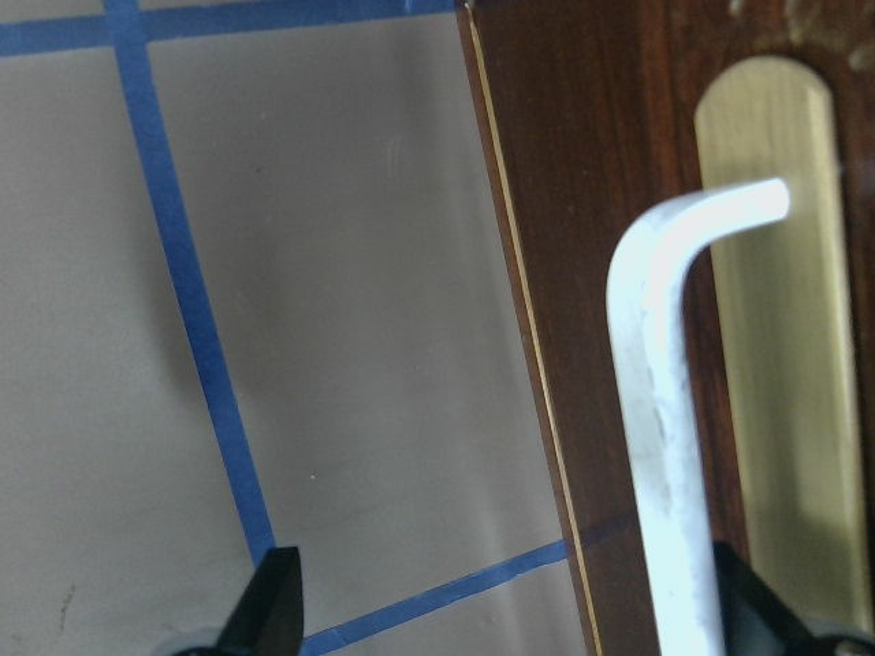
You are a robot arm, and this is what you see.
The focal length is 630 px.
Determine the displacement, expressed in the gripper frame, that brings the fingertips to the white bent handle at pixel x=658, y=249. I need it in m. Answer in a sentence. The fingertips will meet the white bent handle at pixel x=658, y=249 after a gripper-frame move of 0.027 metres right, 0.077 metres up and 0.038 metres back.
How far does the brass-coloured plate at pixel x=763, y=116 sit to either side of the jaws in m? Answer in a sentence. Measured sideways from the fingers, the position of the brass-coloured plate at pixel x=763, y=116 is 0.049 metres right.
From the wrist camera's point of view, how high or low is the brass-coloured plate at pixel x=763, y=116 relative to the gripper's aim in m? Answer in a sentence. To line the gripper up with the brass-coloured plate at pixel x=763, y=116 in its own frame, it must move 0.102 metres up.
